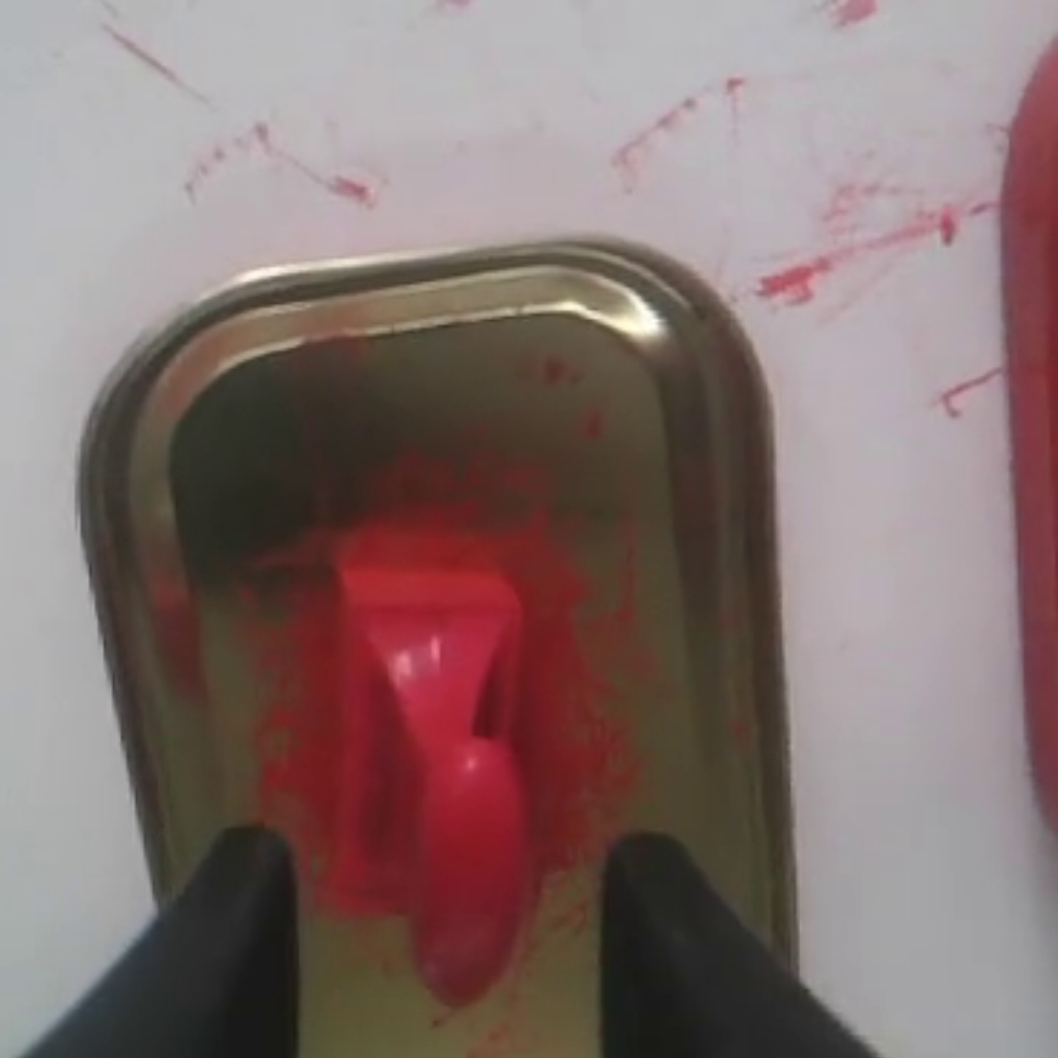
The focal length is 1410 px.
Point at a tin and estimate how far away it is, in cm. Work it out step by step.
Pixel: (573, 389)
Opposite edges: (130, 765), (783, 706)
Size in the image = √((783 − 130)² + (765 − 706)²) = 656 px
Physical size ≈ 9.0 cm
Depth = focal length × physical size ÷ size in the image = 1410 × 9.0 ÷ 656 = 19.3 cm
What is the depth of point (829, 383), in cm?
18.9
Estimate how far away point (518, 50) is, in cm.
17.3
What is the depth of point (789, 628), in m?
0.199
